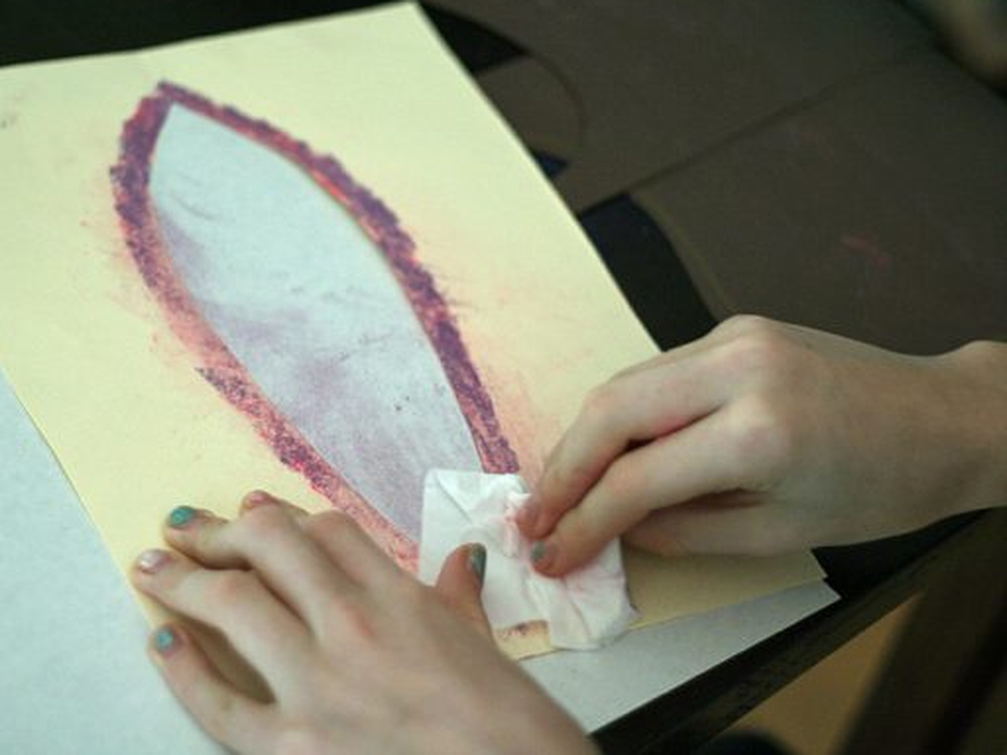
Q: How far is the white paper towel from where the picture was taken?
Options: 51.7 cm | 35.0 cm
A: 51.7 cm
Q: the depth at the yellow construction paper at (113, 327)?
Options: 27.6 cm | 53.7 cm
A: 53.7 cm
